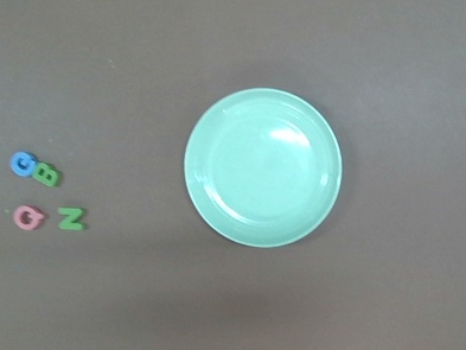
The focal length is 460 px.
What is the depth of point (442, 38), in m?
0.569
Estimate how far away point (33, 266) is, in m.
0.636
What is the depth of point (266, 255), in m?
0.623
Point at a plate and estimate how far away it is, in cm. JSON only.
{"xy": [263, 154], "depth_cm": 59.8}
